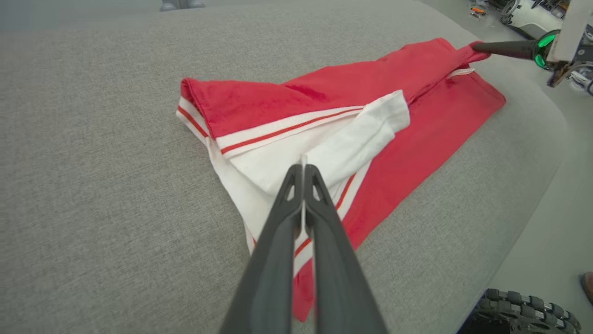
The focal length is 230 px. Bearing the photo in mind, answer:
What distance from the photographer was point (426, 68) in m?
0.302

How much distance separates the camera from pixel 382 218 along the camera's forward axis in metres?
0.191

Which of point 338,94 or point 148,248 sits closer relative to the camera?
point 148,248

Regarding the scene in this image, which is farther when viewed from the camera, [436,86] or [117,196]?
[436,86]

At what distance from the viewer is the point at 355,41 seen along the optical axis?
1.112ft

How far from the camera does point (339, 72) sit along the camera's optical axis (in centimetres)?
24.8

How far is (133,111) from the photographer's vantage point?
0.630 feet

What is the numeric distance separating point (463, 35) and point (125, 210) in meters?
0.668

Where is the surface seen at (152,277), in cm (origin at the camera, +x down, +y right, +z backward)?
(7.4, -9.0, -13.8)

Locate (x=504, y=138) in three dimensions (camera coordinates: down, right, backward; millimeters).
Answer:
(-29, 294, -310)

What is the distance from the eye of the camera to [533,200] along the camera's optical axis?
281 mm

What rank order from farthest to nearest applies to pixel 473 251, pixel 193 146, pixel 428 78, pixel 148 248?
pixel 428 78 > pixel 473 251 > pixel 193 146 > pixel 148 248

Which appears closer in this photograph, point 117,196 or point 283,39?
point 117,196

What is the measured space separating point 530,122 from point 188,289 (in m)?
0.519

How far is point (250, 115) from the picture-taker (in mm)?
182

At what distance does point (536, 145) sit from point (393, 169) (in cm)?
30.0

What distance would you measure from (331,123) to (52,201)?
0.214 m

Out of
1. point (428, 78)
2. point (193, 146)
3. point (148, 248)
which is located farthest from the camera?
point (428, 78)

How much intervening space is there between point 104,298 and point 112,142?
0.364 feet

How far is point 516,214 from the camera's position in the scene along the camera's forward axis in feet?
0.848

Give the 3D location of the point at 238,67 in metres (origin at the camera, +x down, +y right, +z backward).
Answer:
(-0.100, -0.064, -0.248)

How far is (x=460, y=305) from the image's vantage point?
19.0 centimetres

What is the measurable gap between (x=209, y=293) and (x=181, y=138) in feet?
0.396
